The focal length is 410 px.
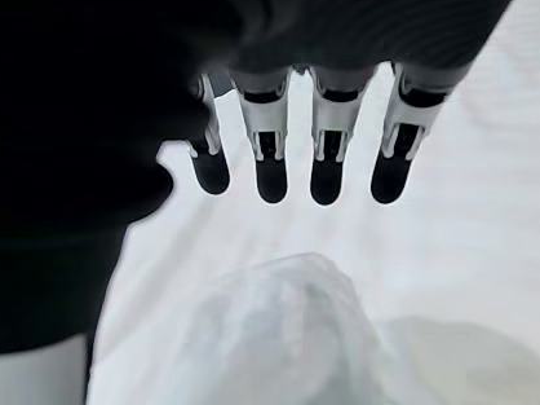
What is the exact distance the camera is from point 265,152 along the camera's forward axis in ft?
0.51

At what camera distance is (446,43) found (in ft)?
0.26

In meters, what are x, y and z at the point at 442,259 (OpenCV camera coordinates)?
(0.103, 0.034, 0.238)

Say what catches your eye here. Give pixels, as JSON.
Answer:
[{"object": "duvet", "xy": [277, 342]}]

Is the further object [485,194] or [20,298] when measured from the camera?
[485,194]

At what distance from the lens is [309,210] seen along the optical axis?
0.35 m

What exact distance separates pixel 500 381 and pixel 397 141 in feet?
0.36

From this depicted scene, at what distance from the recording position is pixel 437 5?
0.07m

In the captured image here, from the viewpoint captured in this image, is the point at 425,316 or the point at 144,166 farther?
the point at 425,316

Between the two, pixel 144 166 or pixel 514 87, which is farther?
pixel 514 87

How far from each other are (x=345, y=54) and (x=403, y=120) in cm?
5.5

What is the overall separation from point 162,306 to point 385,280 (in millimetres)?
170

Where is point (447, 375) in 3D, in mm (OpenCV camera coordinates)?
(79, 76, 170)

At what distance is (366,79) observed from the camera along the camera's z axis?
12.1 cm

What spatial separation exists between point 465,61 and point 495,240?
0.604 ft

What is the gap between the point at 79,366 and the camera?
61 mm

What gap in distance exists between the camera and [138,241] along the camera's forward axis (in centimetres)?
42.1

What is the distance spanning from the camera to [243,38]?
0.210 feet
